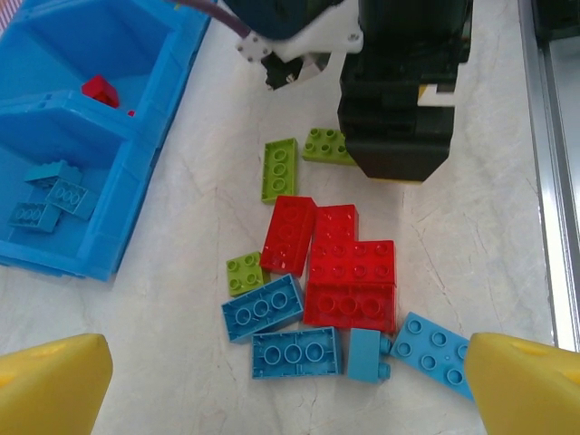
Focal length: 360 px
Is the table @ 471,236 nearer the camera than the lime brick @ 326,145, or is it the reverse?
Pretty sure it's the table.
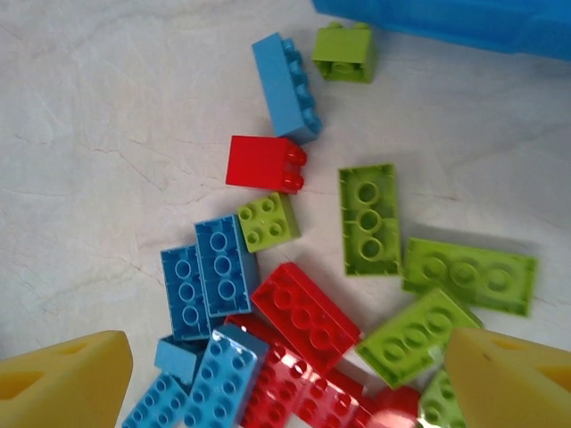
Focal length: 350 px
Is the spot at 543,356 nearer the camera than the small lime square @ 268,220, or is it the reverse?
Pretty sure it's the spot at 543,356.
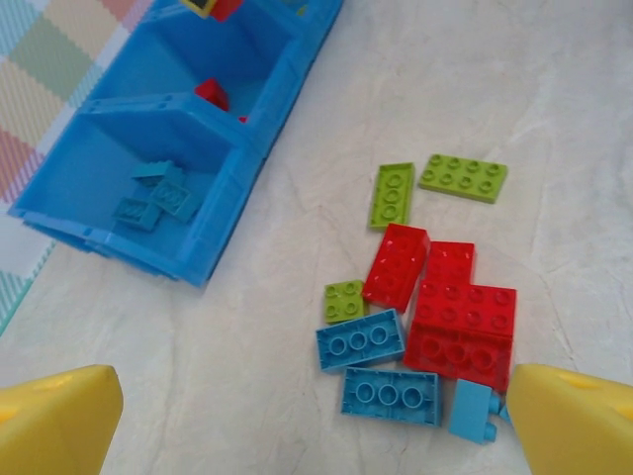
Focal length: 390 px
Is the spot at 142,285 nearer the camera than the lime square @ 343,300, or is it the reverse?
Pretty sure it's the lime square @ 343,300.
